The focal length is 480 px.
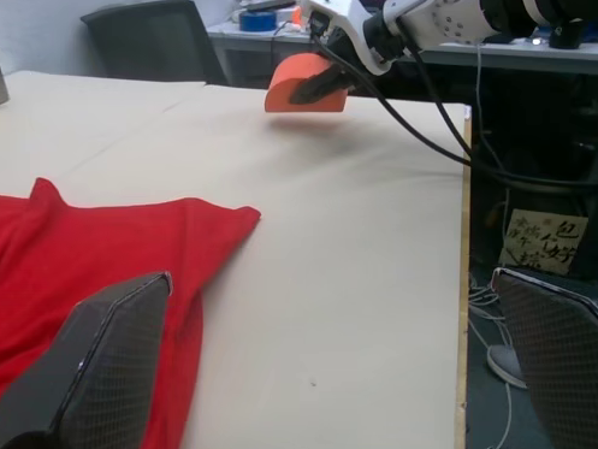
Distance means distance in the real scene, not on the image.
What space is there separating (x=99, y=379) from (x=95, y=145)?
1.875 feet

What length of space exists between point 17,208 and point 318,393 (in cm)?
31.7

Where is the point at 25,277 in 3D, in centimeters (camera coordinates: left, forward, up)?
(19.1, 32.0, -3.7)

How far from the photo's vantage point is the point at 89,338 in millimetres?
66

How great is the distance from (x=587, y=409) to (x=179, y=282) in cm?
27.1

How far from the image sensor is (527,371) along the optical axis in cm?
8.9

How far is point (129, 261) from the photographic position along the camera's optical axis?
337 mm

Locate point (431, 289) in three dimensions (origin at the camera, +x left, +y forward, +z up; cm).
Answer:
(-9.0, 32.3, -4.4)

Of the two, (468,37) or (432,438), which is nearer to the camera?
(432,438)

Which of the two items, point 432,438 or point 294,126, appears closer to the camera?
point 432,438

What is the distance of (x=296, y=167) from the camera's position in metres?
0.489

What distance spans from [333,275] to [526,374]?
24.6 cm

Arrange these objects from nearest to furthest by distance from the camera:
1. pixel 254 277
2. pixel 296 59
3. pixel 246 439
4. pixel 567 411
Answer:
1. pixel 567 411
2. pixel 246 439
3. pixel 254 277
4. pixel 296 59

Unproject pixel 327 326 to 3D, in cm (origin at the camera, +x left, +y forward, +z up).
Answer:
(-1.8, 29.0, -6.3)

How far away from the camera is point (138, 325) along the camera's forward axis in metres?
0.079

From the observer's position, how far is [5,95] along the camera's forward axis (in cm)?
71.1

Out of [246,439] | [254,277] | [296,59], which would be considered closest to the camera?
[246,439]

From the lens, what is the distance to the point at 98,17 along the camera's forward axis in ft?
3.071

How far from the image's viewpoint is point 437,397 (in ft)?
0.812

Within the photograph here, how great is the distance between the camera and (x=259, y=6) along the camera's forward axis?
1.476m

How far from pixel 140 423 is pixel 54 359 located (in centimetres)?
2.1

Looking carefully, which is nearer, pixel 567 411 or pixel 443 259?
pixel 567 411

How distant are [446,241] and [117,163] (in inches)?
14.02
